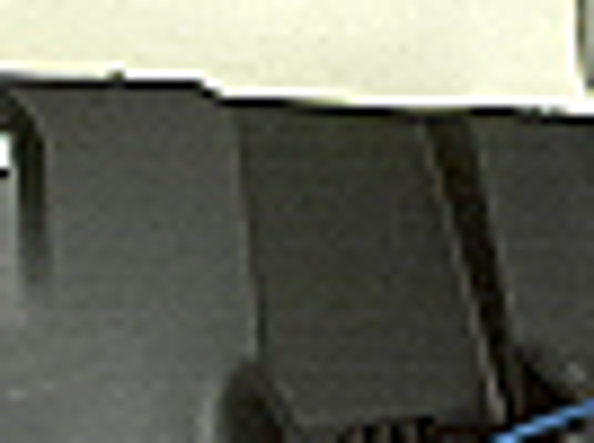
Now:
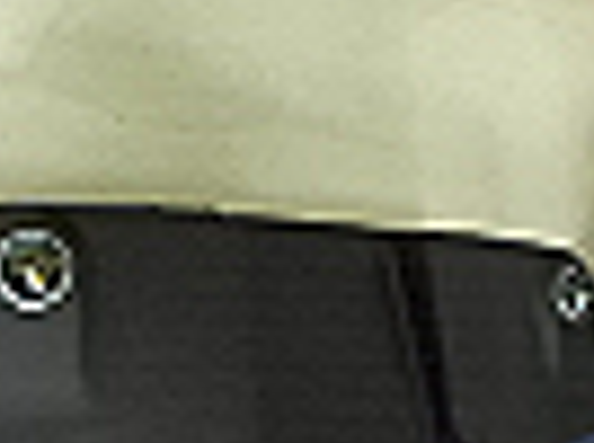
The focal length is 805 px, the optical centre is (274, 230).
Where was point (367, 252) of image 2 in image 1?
[399, 134]
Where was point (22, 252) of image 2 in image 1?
out of view
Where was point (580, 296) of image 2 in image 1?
out of view
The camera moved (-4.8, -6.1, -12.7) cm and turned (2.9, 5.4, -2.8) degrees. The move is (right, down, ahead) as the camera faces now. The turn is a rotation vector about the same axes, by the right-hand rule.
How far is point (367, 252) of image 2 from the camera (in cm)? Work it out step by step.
Match in image 1: (399, 134)
Lens distortion: small
With the camera's turn undone = (399, 134) rotated by (-2.9, -5.4, 2.8) degrees = (325, 180)
Shift in y = 180 - 252 = -72 px
Pixels from centre = 180 - 230 = -50 px
Depth = (focal length * move down - pixels from centre * move ahead) / shift = (805 * (-6.1) - (-50) * (-12.7)) / (-72) = (-4910.5 - 635) / (-72) = -5545.5 / (-72) = 77.0 cm
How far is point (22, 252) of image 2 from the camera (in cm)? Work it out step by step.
Match in image 1: out of view, so can't triangulate
Depth ~ 55.4 cm
